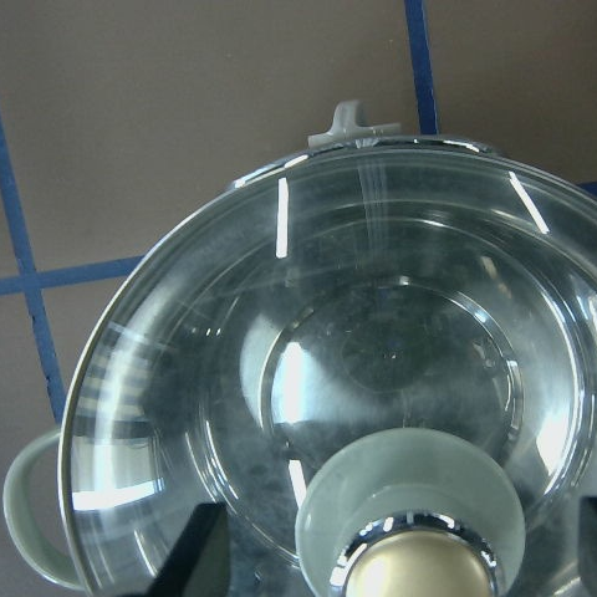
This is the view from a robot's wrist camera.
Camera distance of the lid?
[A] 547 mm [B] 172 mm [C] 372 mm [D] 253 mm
D
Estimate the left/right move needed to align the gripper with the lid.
left 5 mm
